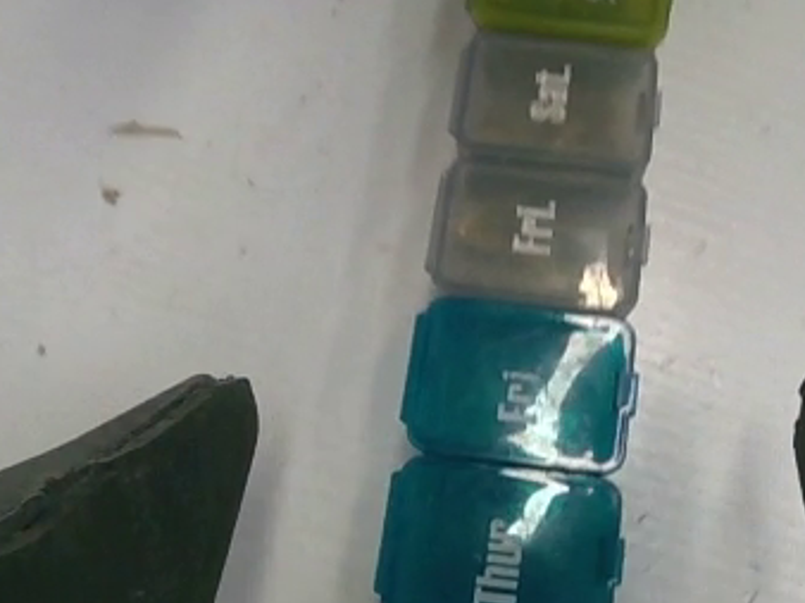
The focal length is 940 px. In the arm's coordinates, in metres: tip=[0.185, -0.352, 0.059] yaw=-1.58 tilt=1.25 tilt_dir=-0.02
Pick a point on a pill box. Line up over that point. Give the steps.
Pill box: pixel (537, 218)
Spot straight below the gripper: (516, 418)
Error right in the image ≈ 0.004 m
Error up in the image ≈ 0.039 m
Image right, in the arm's axes = (cos(yaw), sin(yaw)) = (cos(-1.58), sin(-1.58)) = (-0.009, -1.000)
Image up, in the arm's axes = (-sin(yaw), cos(yaw)) = (1.000, -0.009)
Move = error right × image right + error up × image up = 0.004 × (-0.009, -1.000) + 0.039 × (1.000, -0.009) = (0.039, -0.004) m
New position = tip + move = (0.185, -0.352) + (0.039, -0.004) = (0.224, -0.356) m
Distance to move = √(0.039² + (-0.004)²) = 0.039 m
Already lined up (within 0.02 m)? 0.039 ≥ 0.02, so no
